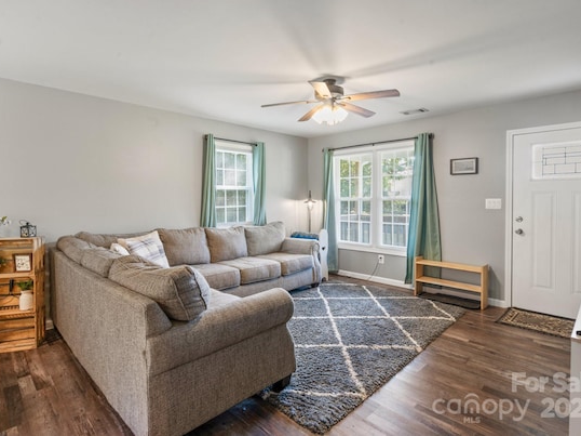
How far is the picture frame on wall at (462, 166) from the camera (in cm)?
407.0
